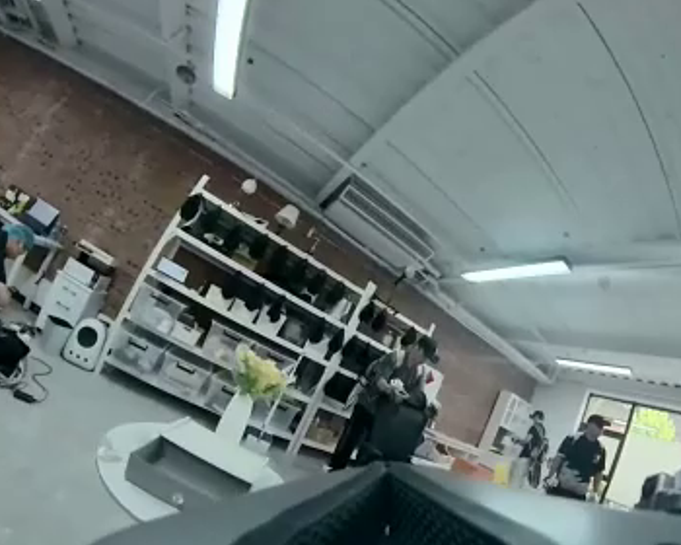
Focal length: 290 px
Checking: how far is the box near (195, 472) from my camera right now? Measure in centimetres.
54.2 centimetres.
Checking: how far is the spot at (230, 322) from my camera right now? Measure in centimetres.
286.0 centimetres.
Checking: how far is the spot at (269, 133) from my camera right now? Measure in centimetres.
322.6 centimetres.
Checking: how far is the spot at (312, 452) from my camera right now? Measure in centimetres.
285.0 centimetres.
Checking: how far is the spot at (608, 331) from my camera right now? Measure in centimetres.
291.5 centimetres.
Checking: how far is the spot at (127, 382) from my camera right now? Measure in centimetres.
233.1 centimetres.
